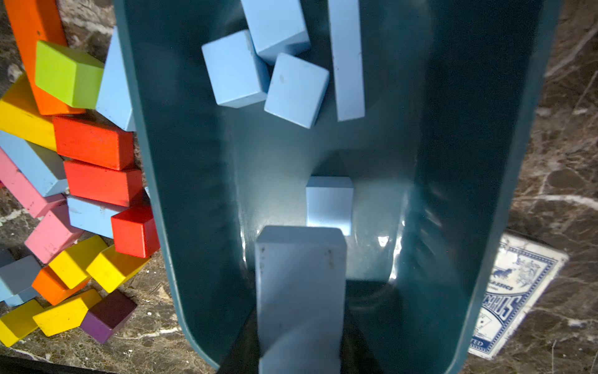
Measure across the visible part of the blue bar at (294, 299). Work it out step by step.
Actual size ≈ 2.9 cm
Endpoints: (256, 299), (344, 299)
Apparent size = 344 − 256 = 88 px
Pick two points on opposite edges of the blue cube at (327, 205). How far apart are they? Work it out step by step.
Actual size ≈ 2.9 cm
Endpoints: (306, 205), (352, 206)
Apparent size = √((352 − 306)² + (206 − 205)²) = 46 px
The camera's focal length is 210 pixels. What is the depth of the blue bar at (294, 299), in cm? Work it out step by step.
Depth = focal length × actual size ÷ apparent size = 210 × 2.9 ÷ 88 = 6.9 cm
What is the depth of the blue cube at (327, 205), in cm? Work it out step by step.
Depth = focal length × actual size ÷ apparent size = 210 × 2.9 ÷ 46 = 13.2 cm
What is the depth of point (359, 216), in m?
0.160
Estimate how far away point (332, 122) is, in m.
0.147
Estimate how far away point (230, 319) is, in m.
0.155
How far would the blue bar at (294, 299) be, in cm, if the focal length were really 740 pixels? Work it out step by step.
Depth = focal length × actual size ÷ apparent size = 740 × 2.9 ÷ 88 = 24.4 cm
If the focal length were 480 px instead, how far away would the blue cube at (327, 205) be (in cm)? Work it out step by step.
Depth = focal length × actual size ÷ apparent size = 480 × 2.9 ÷ 46 = 30.3 cm
